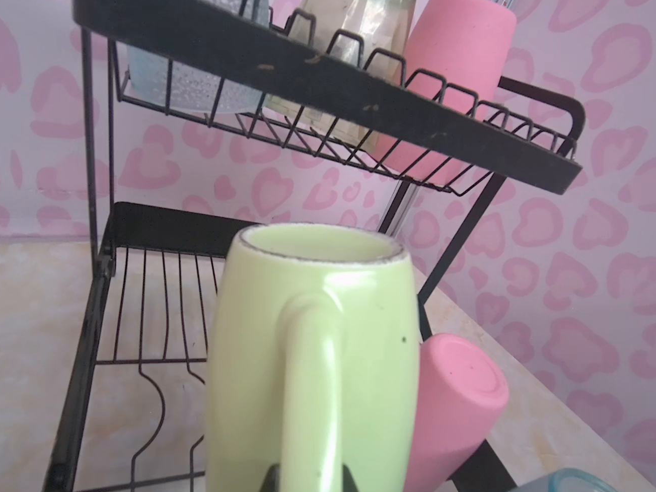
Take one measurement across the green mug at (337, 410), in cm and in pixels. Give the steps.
Actual size ~ 6.5 cm
Edge pixels: (207, 401), (414, 416)
Size in pixels = sqrt((414 - 207)**2 + (416 - 401)**2) = 208 px
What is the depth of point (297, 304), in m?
0.086
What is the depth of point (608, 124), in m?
0.451
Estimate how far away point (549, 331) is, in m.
0.530
